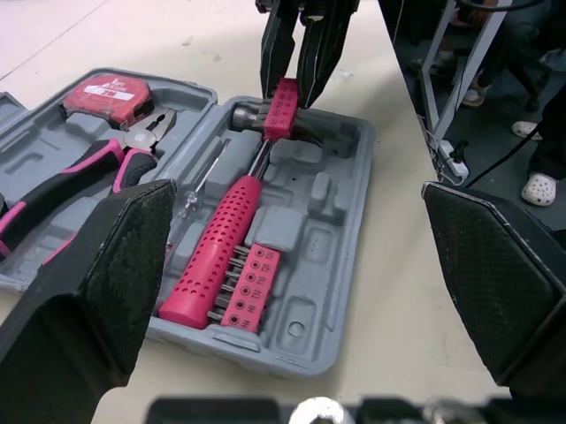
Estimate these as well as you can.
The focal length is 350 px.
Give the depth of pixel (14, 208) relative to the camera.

Somewhere near 19 cm.

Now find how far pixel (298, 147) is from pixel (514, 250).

roughly 19 cm

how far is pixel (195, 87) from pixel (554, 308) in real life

About 29 cm, straight-line.

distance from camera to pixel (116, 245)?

Roughly 6 cm.

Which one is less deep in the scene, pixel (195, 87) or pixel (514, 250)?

The closer one is pixel (514, 250).

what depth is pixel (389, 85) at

35 cm from the camera.

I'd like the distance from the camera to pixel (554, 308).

Close to 5 cm.

